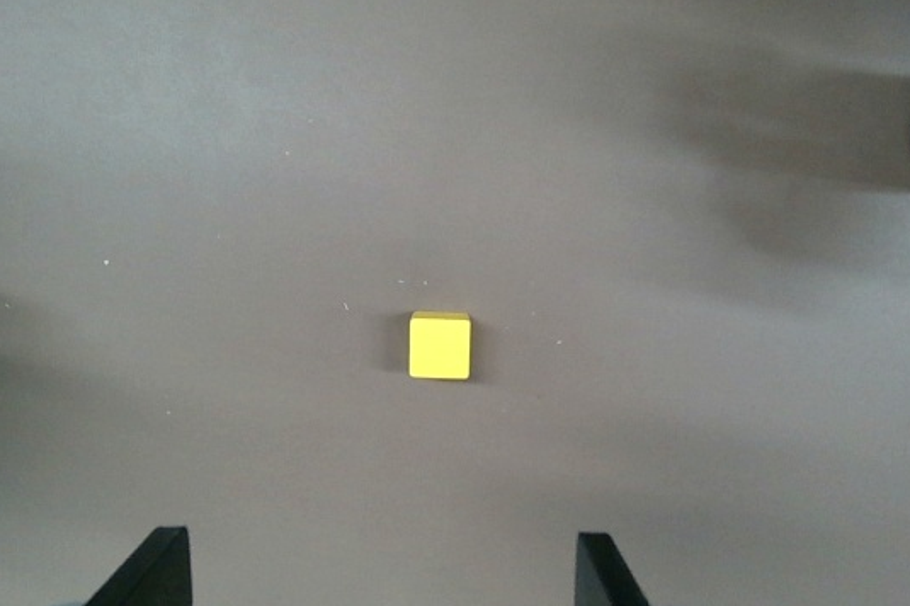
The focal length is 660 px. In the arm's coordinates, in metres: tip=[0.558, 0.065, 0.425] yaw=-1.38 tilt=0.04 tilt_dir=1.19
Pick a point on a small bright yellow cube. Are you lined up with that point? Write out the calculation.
Small bright yellow cube: at (437, 332)
Spot straight below the gripper: (429, 337)
Gap right in the image: about 0.007 m
Gap up in the image: about 0.004 m
Image right, in the arm's axes = (cos(yaw), sin(yaw)) = (cos(-1.38), sin(-1.38)) = (0.190, -0.982)
Image up, in the arm's axes = (-sin(yaw), cos(yaw)) = (0.982, 0.190)
Move = gap right * image right + gap up * image up = 0.007 * (0.190, -0.982) + 0.004 * (0.982, 0.190) = (0.005, -0.006) m
Target = tip + move = (0.558, 0.065) + (0.005, -0.006) = (0.563, 0.059) m
Length of the move = sqrt(0.005^2 + (-0.006)^2) = 0.008 m
Lined up (within 0.02 m)? 0.008 < 0.02, so yes
